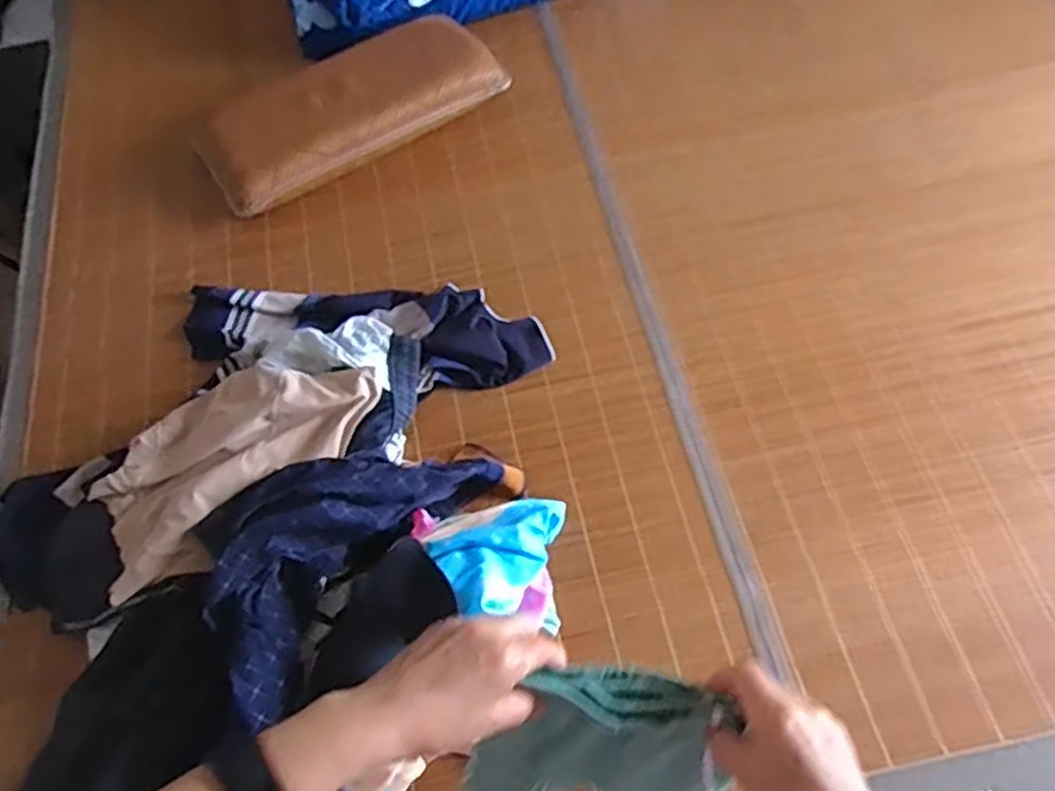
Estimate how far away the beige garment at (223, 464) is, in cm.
92.1
